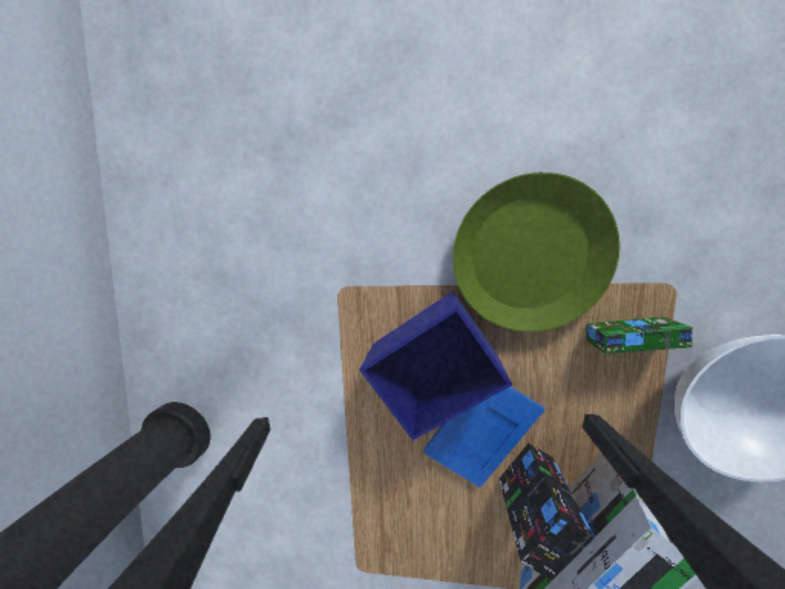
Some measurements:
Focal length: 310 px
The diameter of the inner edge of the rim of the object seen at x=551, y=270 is 158 mm.
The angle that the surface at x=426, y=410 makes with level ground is 90 deg.
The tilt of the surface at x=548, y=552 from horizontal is 0 deg.
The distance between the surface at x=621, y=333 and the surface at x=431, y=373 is 196 mm.
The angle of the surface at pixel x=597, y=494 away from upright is 21 deg.
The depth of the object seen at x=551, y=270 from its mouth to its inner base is 16 mm.
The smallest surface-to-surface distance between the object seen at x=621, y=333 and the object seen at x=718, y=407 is 15 mm.
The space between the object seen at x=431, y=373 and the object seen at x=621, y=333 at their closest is 96 mm.
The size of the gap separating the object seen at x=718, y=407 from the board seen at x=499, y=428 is 117 mm.
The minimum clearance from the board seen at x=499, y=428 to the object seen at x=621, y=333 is 90 mm.
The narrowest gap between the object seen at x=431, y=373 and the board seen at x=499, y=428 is 6 mm.
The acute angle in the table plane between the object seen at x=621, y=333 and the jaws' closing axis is 7 deg.
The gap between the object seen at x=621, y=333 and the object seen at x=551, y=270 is 19 mm.
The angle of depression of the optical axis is 76 deg.
